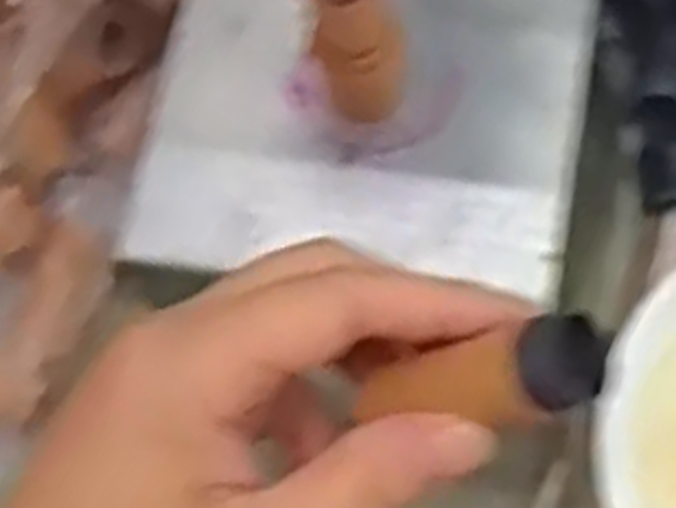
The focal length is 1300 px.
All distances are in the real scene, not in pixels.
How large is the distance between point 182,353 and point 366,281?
0.042 m

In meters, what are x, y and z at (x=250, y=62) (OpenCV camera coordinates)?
(-0.025, -0.055, 0.378)

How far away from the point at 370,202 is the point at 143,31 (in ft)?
0.338

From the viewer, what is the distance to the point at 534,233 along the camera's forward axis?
1.162 feet

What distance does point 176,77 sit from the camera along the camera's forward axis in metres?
0.383

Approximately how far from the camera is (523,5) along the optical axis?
382mm

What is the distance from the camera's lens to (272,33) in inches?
14.89

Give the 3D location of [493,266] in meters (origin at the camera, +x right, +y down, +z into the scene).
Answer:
(0.043, 0.003, 0.354)

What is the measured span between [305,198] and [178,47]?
6.5cm

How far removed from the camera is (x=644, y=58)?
384mm

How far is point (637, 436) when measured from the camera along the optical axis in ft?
1.183

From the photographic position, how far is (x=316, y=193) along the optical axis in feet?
1.190

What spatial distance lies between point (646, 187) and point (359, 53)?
0.100 meters

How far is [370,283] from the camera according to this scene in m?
0.278

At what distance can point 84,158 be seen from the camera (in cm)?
41.0

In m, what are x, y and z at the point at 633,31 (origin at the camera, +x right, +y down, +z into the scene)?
(0.088, -0.066, 0.382)
